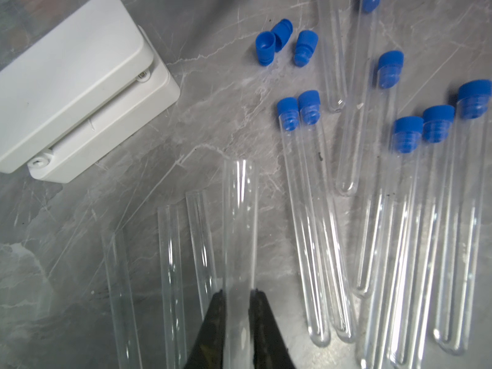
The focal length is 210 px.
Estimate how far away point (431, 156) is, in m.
0.143
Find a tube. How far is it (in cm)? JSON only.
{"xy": [475, 93], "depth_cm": 13.4}
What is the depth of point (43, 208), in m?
0.194
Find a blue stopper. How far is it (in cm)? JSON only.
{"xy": [307, 41], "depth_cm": 16.0}
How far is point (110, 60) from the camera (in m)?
0.137
